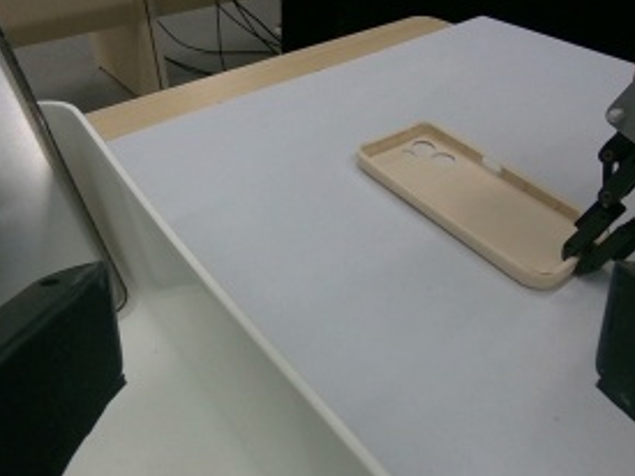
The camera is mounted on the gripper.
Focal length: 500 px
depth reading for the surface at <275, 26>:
1959 mm
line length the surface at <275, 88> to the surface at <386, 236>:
224 mm
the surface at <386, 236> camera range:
319 mm
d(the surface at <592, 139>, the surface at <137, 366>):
393 mm
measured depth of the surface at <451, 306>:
277 mm
